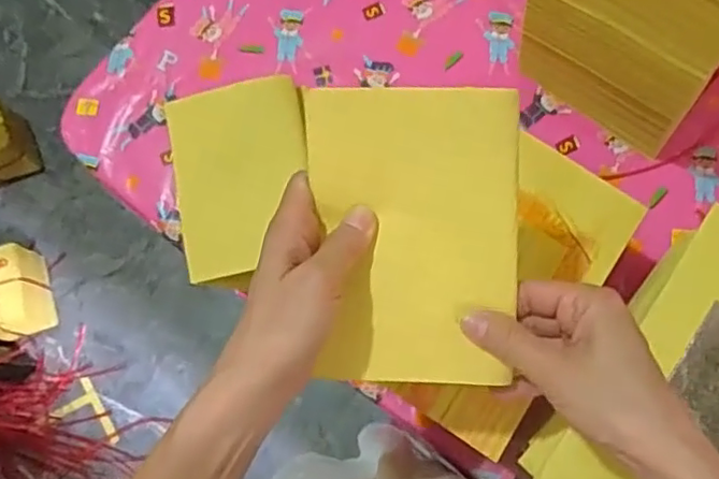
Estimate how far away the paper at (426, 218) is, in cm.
35.1
